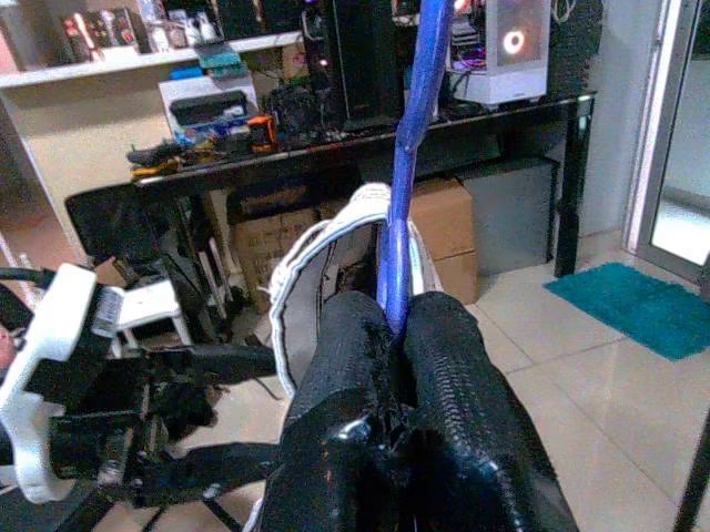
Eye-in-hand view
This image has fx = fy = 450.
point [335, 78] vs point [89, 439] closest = point [89, 439]
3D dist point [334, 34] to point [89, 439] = 105.3 cm
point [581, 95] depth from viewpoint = 128.9 cm
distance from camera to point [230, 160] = 111.1 cm
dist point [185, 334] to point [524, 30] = 119.6 cm
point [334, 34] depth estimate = 103.8 cm
